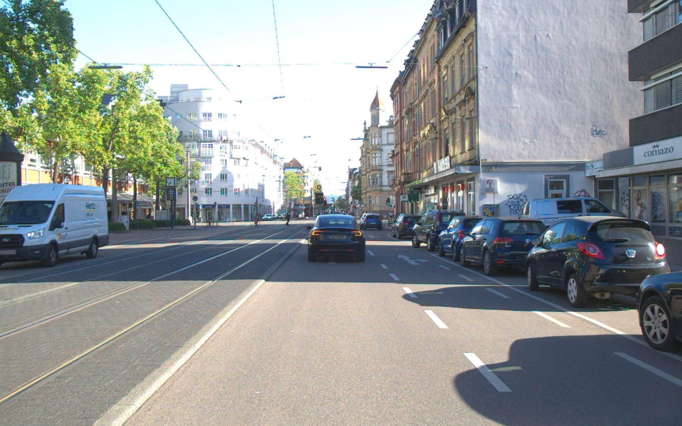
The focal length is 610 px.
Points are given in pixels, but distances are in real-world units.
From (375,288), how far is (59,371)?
765 centimetres

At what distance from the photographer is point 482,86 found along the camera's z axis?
34580 mm

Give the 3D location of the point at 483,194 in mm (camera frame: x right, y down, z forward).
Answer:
(8132, -1024, 34659)

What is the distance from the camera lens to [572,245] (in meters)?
10.7

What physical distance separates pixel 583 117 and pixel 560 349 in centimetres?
3025

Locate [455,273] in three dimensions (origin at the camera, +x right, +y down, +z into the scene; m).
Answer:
(3.04, 1.54, 16.17)

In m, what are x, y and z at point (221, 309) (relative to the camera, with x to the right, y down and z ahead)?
(-1.93, 1.49, 9.89)

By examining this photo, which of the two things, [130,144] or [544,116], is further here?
[130,144]

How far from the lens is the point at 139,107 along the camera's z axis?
6686cm

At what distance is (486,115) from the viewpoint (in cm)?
3458

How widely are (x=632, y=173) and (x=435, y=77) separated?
70.6 feet

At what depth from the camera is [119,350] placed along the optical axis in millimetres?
7207

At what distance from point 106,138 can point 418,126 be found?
29.3 m

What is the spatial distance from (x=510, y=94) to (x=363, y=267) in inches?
821

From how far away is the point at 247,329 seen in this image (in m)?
8.56

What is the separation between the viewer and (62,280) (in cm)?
1461

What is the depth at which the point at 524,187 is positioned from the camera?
34.6 metres

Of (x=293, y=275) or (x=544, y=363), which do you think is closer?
(x=544, y=363)

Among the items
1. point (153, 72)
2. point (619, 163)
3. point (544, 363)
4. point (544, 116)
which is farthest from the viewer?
point (153, 72)

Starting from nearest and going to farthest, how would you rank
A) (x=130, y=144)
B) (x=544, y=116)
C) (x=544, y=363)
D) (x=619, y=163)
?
(x=544, y=363), (x=619, y=163), (x=544, y=116), (x=130, y=144)

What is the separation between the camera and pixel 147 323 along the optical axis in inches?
351

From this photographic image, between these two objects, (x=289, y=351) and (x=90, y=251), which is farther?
(x=90, y=251)

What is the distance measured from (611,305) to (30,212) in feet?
63.4
